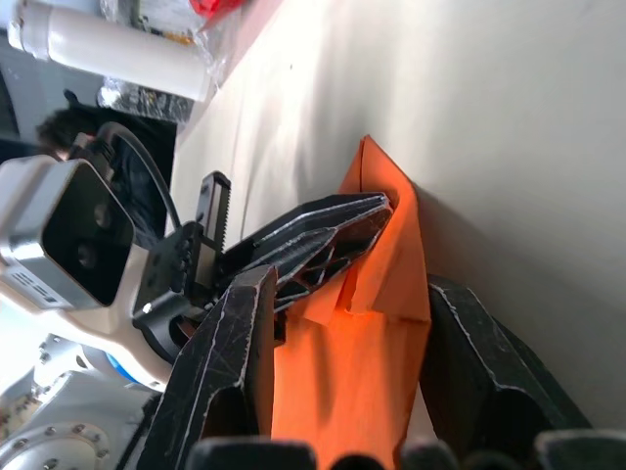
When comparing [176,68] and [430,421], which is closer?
[430,421]

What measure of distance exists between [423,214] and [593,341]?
0.054 metres

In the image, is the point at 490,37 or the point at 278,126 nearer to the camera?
the point at 490,37

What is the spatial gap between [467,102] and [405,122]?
0.026 meters

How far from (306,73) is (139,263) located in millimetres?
134

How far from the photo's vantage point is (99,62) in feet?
1.358

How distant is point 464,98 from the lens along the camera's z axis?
0.106m

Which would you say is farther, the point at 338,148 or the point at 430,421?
the point at 338,148

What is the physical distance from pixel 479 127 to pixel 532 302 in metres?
0.046

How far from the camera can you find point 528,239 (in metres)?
0.083

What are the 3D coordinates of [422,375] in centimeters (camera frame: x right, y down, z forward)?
(2.3, 3.1, 8.3)

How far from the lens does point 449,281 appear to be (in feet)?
0.286

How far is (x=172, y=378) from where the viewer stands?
0.207 feet

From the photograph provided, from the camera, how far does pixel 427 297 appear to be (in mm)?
80

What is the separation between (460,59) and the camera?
0.110 m

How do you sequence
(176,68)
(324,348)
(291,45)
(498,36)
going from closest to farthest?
(498,36) < (324,348) < (291,45) < (176,68)

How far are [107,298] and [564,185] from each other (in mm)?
137

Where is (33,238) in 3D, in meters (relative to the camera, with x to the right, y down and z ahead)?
(-0.081, 0.001, 0.109)

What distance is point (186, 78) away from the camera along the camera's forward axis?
0.448 m

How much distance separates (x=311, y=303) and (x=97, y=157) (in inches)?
4.09

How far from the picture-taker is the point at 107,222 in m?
0.137

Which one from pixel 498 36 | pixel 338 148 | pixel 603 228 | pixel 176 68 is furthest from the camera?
pixel 176 68

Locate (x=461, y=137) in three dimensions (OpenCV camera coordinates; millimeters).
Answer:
(40, -26, 105)
